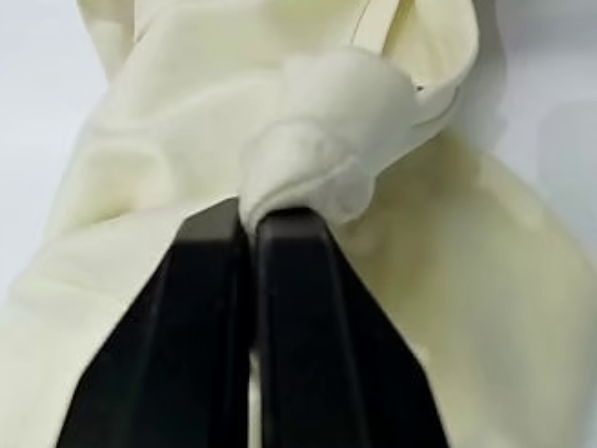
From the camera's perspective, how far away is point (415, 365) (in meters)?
0.06

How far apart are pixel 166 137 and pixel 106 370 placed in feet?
0.35

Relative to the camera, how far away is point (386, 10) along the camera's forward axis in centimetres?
18.0

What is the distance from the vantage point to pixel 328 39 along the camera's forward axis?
0.18 meters

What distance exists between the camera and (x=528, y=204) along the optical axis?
0.17m

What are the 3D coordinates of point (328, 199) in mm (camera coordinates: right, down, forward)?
(5, -4, 87)

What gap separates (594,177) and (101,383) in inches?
6.57

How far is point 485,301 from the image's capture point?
0.528ft

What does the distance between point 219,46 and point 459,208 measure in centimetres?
9.4

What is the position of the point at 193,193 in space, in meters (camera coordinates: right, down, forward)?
(-0.029, -0.009, 0.154)

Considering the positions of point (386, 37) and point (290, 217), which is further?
point (386, 37)

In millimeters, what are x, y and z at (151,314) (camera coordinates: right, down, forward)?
(-18, 11, 67)

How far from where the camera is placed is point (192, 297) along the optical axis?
0.07m

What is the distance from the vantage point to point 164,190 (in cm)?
15.8

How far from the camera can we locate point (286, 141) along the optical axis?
8.6 centimetres

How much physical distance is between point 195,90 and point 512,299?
114mm

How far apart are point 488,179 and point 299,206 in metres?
0.11

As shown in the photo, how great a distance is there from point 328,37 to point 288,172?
11.4 cm

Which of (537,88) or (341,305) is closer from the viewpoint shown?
(341,305)

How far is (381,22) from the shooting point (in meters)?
0.18

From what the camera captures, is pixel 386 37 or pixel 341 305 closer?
pixel 341 305
